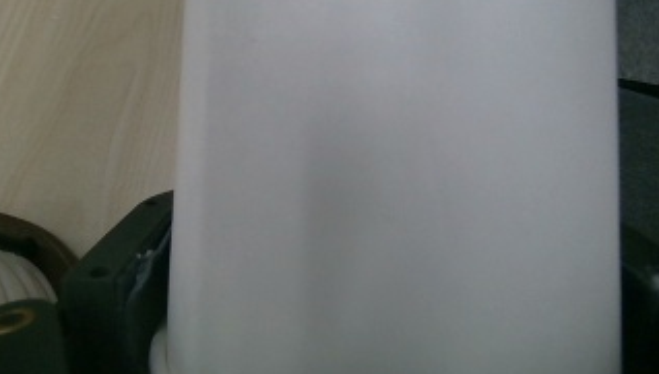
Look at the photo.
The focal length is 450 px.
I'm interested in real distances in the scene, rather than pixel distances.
Between the point at <205, 321> and the point at <133, 46>, the distance is 203 millimeters.
Seen from the camera, the cup wall at <395, 187> lies at a depth of 57 millimeters.
The point at <40, 87> sits 214 millimeters from the camera.
From the camera's viewpoint, the farther of the point at <205, 321> and the point at <85, 176> is the point at <85, 176>.
Relative to the camera, the point at <581, 203> sits at a depth of 62 millimeters.
